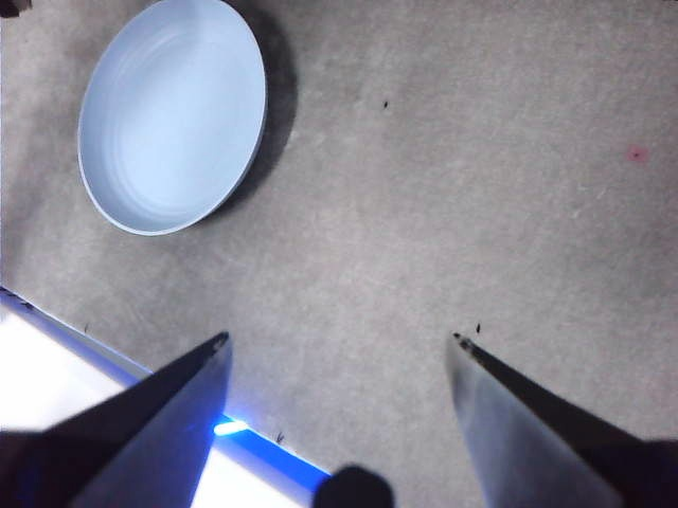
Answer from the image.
Q1. Which is at less depth: the surface at x=221, y=422 or the surface at x=142, y=114?
A1. surface at x=221, y=422

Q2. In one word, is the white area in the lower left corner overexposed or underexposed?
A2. Overexposed

Q3. Out of the surface at x=36, y=169 and the surface at x=179, y=132, which one is the farther away?
A3. surface at x=36, y=169

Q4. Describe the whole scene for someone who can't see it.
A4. The camera looks down on a mostly bare grey-brown surface, with a pale blue oval dish at the upper left. Two dark gripper fingers reach in from the bottom of the view. A bright white object with a blue edge crosses the lower left corner.

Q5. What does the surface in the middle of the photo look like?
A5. It is a mottled grey-brown with a few small dark specks.

Q6. which one is more distant the blue plate seen at x=171, y=118 or the surface at x=491, y=280
A6. blue plate seen at x=171, y=118

